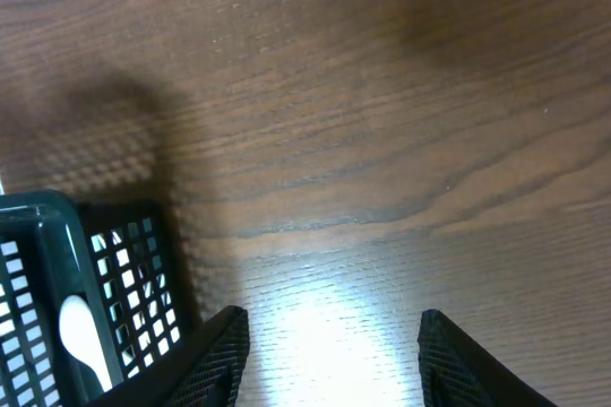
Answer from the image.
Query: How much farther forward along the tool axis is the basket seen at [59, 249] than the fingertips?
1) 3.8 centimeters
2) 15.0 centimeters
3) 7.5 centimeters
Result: 2)
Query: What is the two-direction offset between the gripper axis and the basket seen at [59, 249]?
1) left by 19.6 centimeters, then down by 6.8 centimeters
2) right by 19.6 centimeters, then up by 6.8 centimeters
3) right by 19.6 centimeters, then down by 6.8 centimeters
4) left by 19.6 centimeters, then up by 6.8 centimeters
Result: 1)
